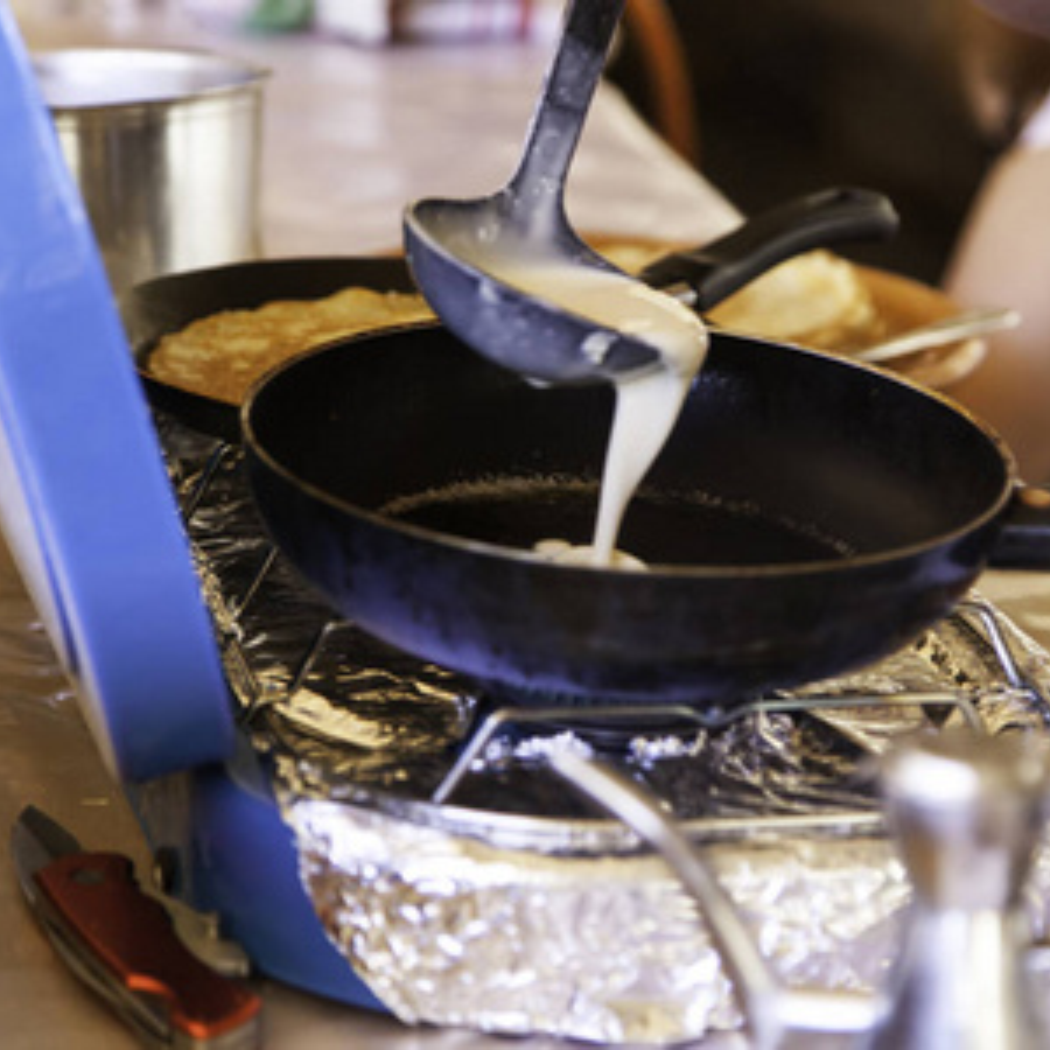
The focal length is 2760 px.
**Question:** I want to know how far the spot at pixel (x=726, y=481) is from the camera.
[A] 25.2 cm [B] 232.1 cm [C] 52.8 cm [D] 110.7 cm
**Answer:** D

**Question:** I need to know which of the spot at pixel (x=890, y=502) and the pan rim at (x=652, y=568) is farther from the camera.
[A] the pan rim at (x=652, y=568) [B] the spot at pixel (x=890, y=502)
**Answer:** B

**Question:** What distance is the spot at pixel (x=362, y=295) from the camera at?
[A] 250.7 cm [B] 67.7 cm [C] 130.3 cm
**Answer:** C

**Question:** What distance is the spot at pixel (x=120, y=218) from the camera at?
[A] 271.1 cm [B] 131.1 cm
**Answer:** B

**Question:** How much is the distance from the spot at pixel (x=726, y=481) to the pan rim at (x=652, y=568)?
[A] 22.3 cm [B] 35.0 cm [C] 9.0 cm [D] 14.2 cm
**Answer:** A

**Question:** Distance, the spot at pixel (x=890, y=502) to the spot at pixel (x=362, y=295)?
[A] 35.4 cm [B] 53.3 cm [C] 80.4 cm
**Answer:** A

